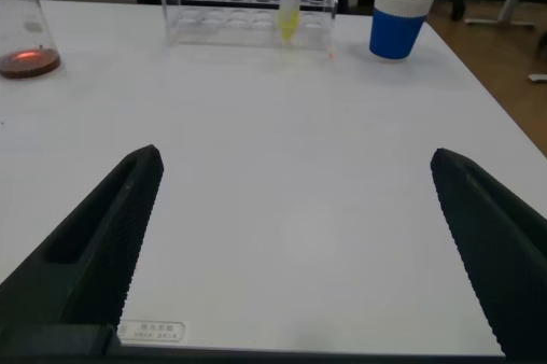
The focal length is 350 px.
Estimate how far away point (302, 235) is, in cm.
27.3
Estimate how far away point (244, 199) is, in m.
0.297
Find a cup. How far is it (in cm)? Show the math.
Position in the image: (401, 9)
Edge pixels: (373, 18), (422, 23)
Size in pixels = sqrt((422 - 373)^2 + (23 - 18)^2) = 49 px
Physical size ≈ 6.3 cm
Depth = focal length * physical size / size in pixels = 350 * 6.3 / 49 = 45.0 cm
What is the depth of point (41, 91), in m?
0.409
